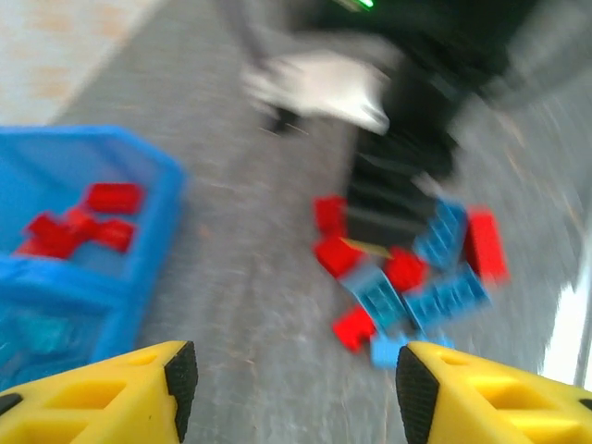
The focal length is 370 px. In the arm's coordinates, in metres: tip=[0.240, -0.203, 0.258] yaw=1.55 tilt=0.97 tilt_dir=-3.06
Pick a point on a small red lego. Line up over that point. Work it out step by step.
Small red lego: at (105, 198)
Going straight down, the gripper lands at: (345, 405)
Error right in the picture: about -0.264 m
Error up in the picture: about 0.223 m
Picture right, in the arm's axes = (cos(yaw), sin(yaw)) = (cos(1.55), sin(1.55)) = (0.021, 1.000)
Picture up, in the arm's axes = (-sin(yaw), cos(yaw)) = (-1.000, 0.021)
Move = error right * picture right + error up * picture up = -0.264 * (0.021, 1.000) + 0.223 * (-1.000, 0.021) = (-0.229, -0.259) m
New position = tip + move = (0.240, -0.203) + (-0.229, -0.259) = (0.011, -0.462) m
Distance to move = sqrt((-0.229)^2 + (-0.259)^2) = 0.346 m
Lined up already (within 0.02 m)? 0.346 >= 0.02, so no
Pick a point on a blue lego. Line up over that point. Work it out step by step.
Blue lego: at (438, 245)
Going straight down, the gripper lands at: (345, 405)
Error right in the picture: about 0.096 m
Error up in the picture: about 0.128 m
Picture right, in the arm's axes = (cos(yaw), sin(yaw)) = (cos(1.55), sin(1.55)) = (0.021, 1.000)
Picture up, in the arm's axes = (-sin(yaw), cos(yaw)) = (-1.000, 0.021)
Move = error right * picture right + error up * picture up = 0.096 * (0.021, 1.000) + 0.128 * (-1.000, 0.021) = (-0.126, 0.099) m
New position = tip + move = (0.240, -0.203) + (-0.126, 0.099) = (0.114, -0.104) m
Distance to move = sqrt((-0.126)^2 + 0.099^2) = 0.160 m
Lined up already (within 0.02 m)? 0.160 >= 0.02, so no
